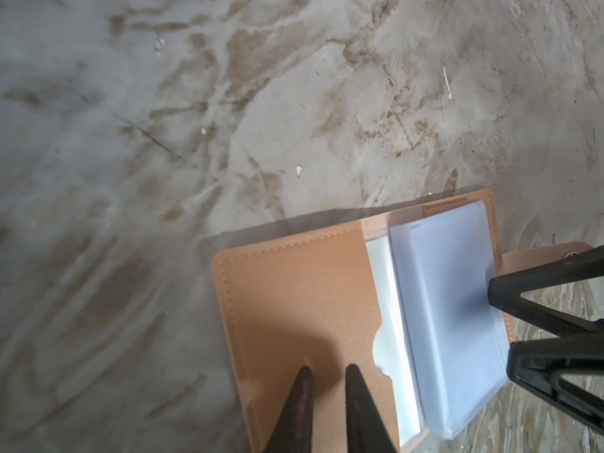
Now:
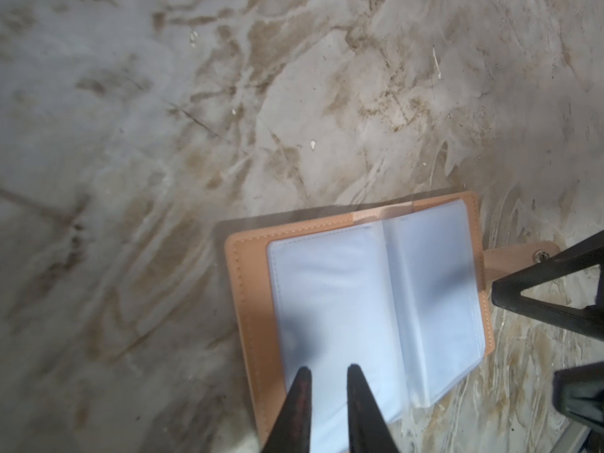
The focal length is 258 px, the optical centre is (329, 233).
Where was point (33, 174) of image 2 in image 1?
out of view
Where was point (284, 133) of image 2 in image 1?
[264, 156]
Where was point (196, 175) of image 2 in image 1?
[149, 204]
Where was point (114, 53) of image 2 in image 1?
[57, 60]
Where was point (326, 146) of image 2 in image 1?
[314, 172]
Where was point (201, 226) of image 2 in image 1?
[152, 265]
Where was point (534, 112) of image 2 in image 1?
[555, 137]
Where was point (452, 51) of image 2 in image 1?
[464, 70]
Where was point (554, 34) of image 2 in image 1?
[577, 56]
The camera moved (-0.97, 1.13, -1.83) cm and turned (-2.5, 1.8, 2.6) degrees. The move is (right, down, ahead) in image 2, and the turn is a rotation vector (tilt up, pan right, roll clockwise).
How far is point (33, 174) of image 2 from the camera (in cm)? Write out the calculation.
Same point in image 1: out of view, so can't triangulate
Depth ~ 7.8 cm
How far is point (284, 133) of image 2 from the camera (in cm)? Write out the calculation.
Same point in image 1: (264, 156)
Lens distortion: small, but non-square pixels can throw off triangulation
Depth ~ 11.8 cm
